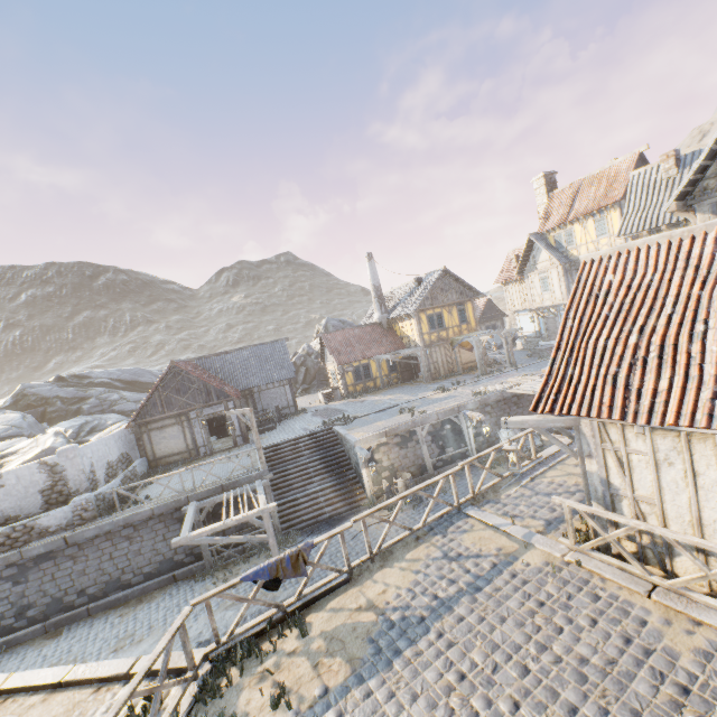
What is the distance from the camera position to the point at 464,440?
20.3 meters

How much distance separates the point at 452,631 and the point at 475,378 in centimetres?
2226

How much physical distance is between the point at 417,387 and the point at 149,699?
24.1 meters

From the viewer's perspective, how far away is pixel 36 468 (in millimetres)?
14984

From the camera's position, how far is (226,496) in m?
15.6

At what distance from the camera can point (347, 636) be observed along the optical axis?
21.7 ft

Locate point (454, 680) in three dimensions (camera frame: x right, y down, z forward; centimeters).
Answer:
(145, 487, 542)

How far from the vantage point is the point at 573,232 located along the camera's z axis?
2662 centimetres

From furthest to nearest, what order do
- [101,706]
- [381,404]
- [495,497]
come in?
1. [381,404]
2. [495,497]
3. [101,706]

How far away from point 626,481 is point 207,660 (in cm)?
846

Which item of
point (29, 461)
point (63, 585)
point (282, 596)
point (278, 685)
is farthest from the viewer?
point (29, 461)

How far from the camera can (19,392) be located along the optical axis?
105 feet

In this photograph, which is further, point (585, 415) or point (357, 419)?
point (357, 419)

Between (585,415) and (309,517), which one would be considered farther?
(309,517)

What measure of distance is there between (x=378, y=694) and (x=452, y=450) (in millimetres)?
15358

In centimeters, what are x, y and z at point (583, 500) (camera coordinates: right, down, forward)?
(573, 362, 915)

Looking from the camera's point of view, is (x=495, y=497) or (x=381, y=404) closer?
(x=495, y=497)

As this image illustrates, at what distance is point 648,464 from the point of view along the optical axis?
6.15m

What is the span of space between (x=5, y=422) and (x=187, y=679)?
29272 millimetres

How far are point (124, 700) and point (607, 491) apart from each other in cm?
844

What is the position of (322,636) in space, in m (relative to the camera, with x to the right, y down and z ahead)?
(-0.68, 5.23, 6.74)

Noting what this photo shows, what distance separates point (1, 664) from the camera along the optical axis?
12586 mm

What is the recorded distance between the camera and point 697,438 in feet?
18.0
